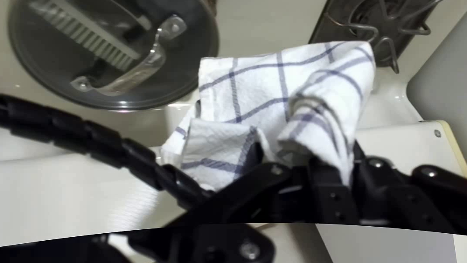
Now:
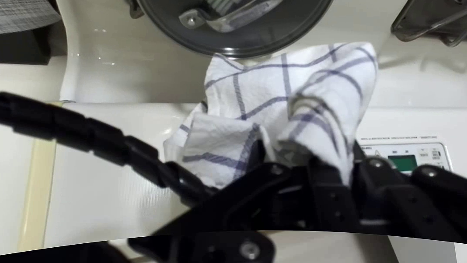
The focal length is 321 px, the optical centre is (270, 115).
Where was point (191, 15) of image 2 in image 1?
[82, 81]
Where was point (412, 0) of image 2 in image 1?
[315, 37]
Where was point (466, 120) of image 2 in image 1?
[374, 139]
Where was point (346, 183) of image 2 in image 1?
on the gripper
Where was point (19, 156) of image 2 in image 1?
out of view
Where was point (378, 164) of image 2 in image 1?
on the gripper
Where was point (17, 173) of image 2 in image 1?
out of view
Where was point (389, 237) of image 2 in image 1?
on the gripper
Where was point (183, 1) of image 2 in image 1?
[78, 65]
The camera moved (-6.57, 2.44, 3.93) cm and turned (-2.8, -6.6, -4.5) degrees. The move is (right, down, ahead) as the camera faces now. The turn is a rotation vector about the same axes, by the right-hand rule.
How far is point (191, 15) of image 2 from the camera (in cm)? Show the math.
In image 1: (82, 81)
Lens distortion: small
Corrected for the turn = (82, 81) rotated by (2.8, 6.6, 4.5) degrees = (131, 55)
Parallax in x = 131 - 191 = -60 px
Pixels from centre = 131 - 270 = -139 px
Depth = (focal length × move right - pixels from centre × move ahead) / parallax = (321 × (-6.57) - (-139) × 3.93) / (-60) = (-2108.97 - (-546.27)) / (-60) = -1562.7 / (-60) = 26.0 cm
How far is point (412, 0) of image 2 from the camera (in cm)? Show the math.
In image 1: (315, 37)
Lens distortion: small
Corrected for the turn = (315, 37) rotated by (2.8, 6.6, 4.5) degrees = (361, 23)
Parallax in x = 361 - 412 = -51 px
Pixels from centre = 361 - 270 = 91 px
Depth = (focal length × move right - pixels from centre × move ahead) / parallax = (321 × (-6.57) - 91 × 3.93) / (-51) = (-2108.97 - 357.63) / (-51) = -2466.6 / (-51) = 48.4 cm
